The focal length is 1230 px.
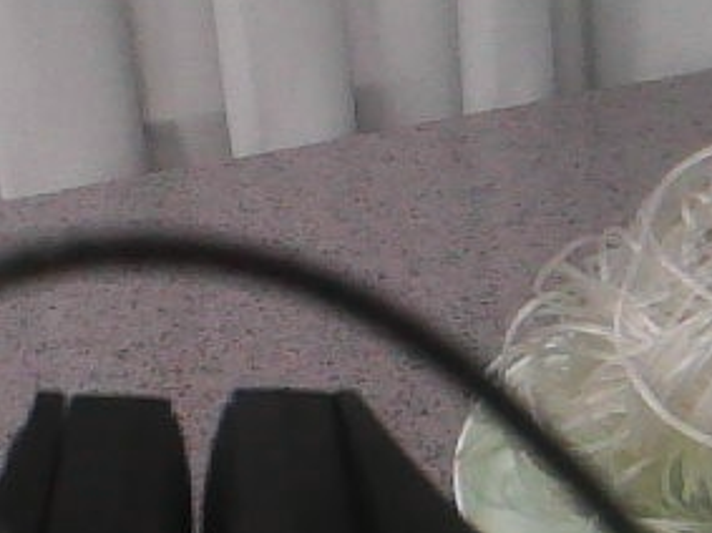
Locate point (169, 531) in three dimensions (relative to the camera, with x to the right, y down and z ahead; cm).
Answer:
(-1.4, 2.0, 9.3)

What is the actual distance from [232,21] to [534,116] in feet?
0.558

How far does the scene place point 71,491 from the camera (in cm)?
9.6

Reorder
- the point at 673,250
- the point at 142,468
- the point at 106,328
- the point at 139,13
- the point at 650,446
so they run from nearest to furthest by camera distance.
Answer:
the point at 142,468
the point at 650,446
the point at 673,250
the point at 106,328
the point at 139,13

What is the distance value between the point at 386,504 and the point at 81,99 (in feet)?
1.938

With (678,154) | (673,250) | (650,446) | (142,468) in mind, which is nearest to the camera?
(142,468)

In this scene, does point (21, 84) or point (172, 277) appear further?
point (21, 84)

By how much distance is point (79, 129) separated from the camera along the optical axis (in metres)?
0.662

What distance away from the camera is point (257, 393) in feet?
0.395

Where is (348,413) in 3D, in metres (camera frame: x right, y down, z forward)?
(-0.001, 0.013, 0.114)

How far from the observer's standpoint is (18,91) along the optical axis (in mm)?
638

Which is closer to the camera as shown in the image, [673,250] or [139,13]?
[673,250]

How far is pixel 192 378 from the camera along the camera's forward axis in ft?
1.583

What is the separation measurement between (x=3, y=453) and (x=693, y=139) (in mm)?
363

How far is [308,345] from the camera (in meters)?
0.495

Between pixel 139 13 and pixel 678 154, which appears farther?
pixel 139 13

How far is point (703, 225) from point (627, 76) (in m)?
0.386

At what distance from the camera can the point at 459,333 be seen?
1.609ft

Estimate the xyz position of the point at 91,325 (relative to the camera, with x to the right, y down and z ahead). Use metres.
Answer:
(-0.115, 0.026, 0.530)

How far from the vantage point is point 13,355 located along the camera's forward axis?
514 millimetres

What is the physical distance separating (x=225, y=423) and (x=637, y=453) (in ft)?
0.773

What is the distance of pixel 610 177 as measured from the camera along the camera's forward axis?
598 mm
